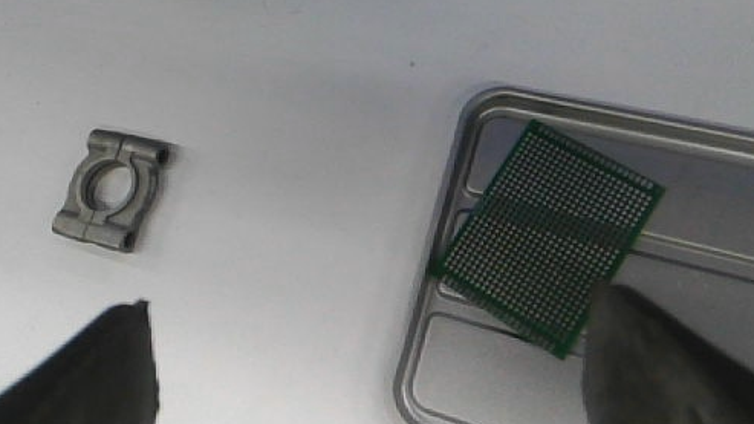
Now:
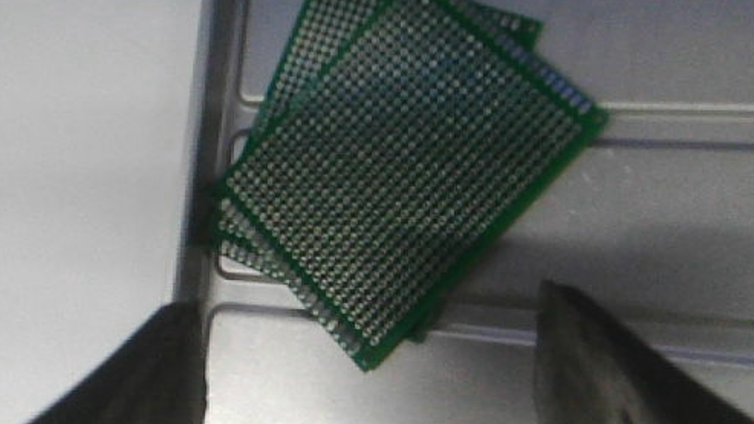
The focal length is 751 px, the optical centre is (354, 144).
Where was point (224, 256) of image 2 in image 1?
[443, 283]
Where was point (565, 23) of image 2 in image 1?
[679, 191]
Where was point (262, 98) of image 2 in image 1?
[481, 192]
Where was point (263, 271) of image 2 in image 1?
[468, 297]
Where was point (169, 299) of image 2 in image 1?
[406, 303]
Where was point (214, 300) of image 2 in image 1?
[431, 309]
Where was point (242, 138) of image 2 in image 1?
[464, 213]
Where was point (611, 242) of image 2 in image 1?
[688, 325]
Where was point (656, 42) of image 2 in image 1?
[732, 215]
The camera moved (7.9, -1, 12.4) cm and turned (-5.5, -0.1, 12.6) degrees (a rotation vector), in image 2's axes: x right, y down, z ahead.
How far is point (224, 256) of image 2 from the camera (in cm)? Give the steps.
Same point in image 1: (443, 283)
Lens distortion: small
Without the rotation = (443, 283) rotated by (5.5, 0.1, -12.6) degrees = (463, 188)
Shift in x = 463 - 224 = 239 px
Pixels from centre = 463 - 354 = 109 px
Depth = (focal length * move right - pixels from centre * move ahead) / shift = (751 * 7.9 - 109 * 12.4) / 239 = (5932.9 - 1351.6) / 239 = 4581.3 / 239 = 19.2 cm
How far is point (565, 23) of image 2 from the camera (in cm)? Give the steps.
Same point in image 1: (679, 191)
Lens distortion: small
Without the rotation = (679, 191) rotated by (5.5, 0.1, -12.6) degrees = (676, 47)
Shift in x = 676 - 565 = 111 px
Pixels from centre = 676 - 354 = 322 px
Depth = (focal length * move right - pixels from centre * move ahead) / shift = (751 * 7.9 - 322 * 12.4) / 111 = (5932.9 - 3992.8) / 111 = 1940.1 / 111 = 17.5 cm
